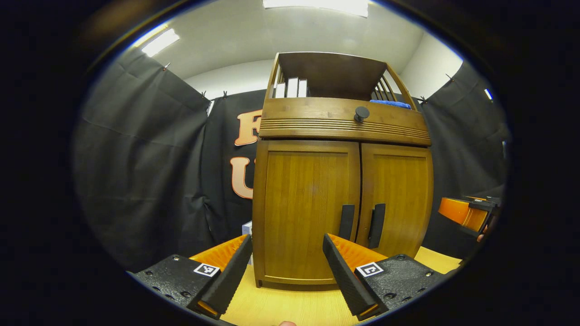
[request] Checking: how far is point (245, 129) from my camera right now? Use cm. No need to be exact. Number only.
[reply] 100
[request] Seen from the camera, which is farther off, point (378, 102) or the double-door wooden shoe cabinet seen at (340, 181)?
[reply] point (378, 102)
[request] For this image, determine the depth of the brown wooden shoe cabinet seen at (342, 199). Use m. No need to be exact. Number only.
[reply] 0.34
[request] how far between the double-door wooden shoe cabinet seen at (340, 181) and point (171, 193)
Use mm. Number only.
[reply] 983
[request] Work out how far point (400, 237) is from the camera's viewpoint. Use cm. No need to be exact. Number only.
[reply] 29
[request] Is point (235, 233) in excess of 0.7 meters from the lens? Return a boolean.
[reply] True
